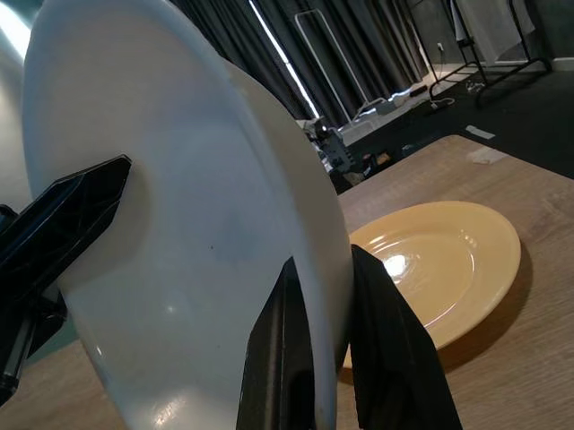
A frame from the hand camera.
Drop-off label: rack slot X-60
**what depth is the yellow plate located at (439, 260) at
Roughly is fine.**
12 inches

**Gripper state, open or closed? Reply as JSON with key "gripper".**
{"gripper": "closed"}

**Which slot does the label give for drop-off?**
The drop-off slot is X-60.

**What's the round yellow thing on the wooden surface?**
A yellow plate.

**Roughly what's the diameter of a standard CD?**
A standard CD is about 12 cm across.

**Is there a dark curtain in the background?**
Yes, dark curtain at the back.

